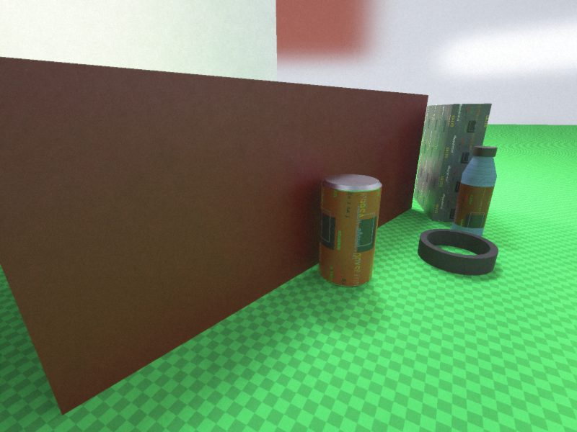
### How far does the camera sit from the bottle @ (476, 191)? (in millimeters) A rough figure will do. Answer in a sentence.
It's about 438 mm away.

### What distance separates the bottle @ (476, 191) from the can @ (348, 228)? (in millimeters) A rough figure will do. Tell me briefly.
Approximately 267 mm.

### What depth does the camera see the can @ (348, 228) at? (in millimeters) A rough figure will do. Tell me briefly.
Depth: 302 mm.

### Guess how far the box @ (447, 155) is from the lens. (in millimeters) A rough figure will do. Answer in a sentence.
The box @ (447, 155) sits about 485 mm away.

